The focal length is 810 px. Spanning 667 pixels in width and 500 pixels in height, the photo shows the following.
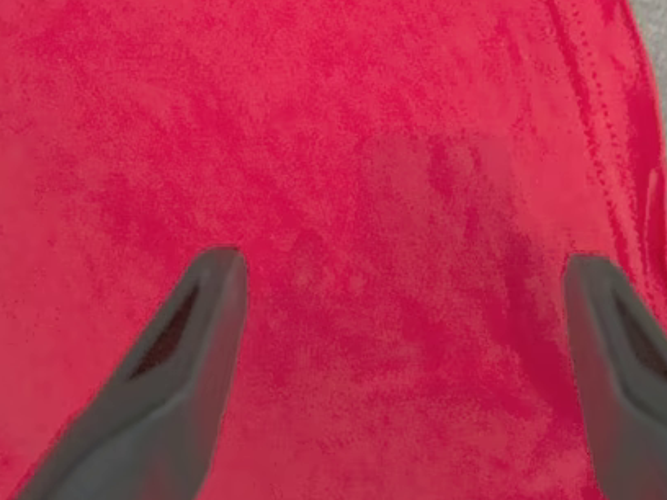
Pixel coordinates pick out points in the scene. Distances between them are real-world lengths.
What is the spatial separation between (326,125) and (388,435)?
0.233 feet

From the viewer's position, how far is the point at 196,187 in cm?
18.3

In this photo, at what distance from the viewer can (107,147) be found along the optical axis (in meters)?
0.186

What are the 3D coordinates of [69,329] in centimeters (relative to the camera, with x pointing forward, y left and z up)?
(19.4, 6.2, -1.9)

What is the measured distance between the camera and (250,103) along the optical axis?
0.178 metres

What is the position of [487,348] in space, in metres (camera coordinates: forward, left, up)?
(0.176, -0.034, -0.022)

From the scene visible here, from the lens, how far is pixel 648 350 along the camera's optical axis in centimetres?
8.5

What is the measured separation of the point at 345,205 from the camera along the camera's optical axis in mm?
177

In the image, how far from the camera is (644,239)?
0.551ft

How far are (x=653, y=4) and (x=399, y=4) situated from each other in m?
0.054

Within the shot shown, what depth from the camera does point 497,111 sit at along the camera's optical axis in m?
0.168

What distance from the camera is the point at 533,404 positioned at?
0.576ft

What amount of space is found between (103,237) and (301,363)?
55mm

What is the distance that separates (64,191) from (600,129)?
0.123 meters

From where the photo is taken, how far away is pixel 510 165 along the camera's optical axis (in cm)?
16.8

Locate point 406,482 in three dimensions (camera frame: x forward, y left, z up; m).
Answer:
(0.183, -0.017, -0.053)
